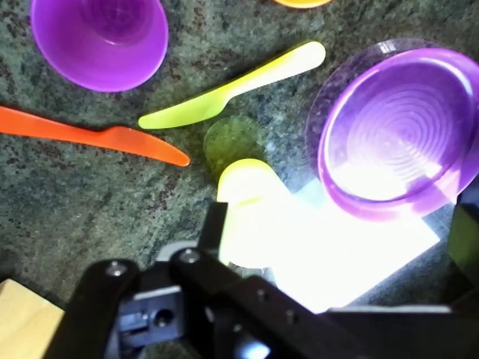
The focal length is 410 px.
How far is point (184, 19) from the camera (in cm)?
32.9
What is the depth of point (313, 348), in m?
0.073
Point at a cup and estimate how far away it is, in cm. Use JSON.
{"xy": [247, 187], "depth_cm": 34.0}
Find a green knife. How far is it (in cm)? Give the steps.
Pixel: (235, 89)
Edge pixels: (150, 129), (325, 49)
Size in pixels = sqrt((325 - 150)**2 + (129 - 49)**2) = 192 px
Real size ~ 16.9 cm
Depth = focal length * real size / size in pixels = 410 * 16.9 / 192 = 36.1 cm
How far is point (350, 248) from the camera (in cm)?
48.7
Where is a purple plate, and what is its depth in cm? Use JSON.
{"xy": [406, 128], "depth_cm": 41.3}
